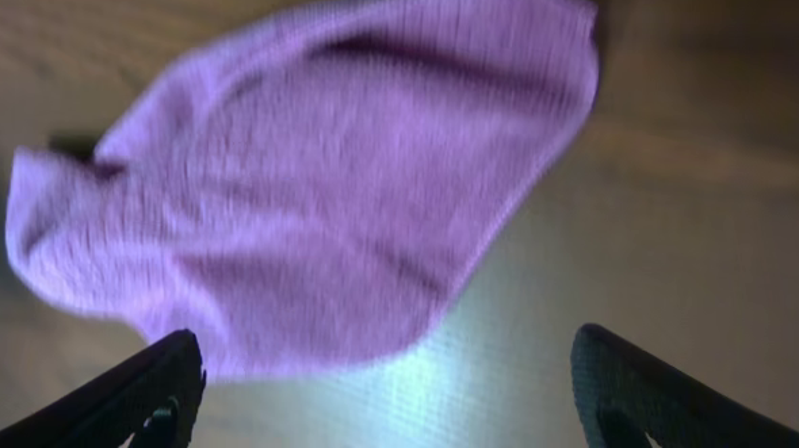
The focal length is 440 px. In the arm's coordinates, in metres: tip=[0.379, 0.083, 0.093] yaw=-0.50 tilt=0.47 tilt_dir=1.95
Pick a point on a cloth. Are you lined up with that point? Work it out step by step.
Cloth: at (278, 215)
Where the gripper would land: (467, 252)
Gap right in the image ≈ -0.085 m
Gap up in the image ≈ 0.013 m
Image right, in the arm's axes = (cos(yaw), sin(yaw)) = (cos(-0.50), sin(-0.50)) = (0.878, -0.479)
Image up, in the arm's axes = (-sin(yaw), cos(yaw)) = (0.479, 0.878)
Move = gap right × image right + gap up × image up = -0.085 × (0.878, -0.479) + 0.013 × (0.479, 0.878) = (-0.068, 0.052) m
New position = tip + move = (0.379, 0.083) + (-0.068, 0.052) = (0.311, 0.135) m
Distance to move = √((-0.068)² + 0.052²) = 0.086 m
Lined up (within 0.02 m)? 0.086 ≥ 0.02, so no
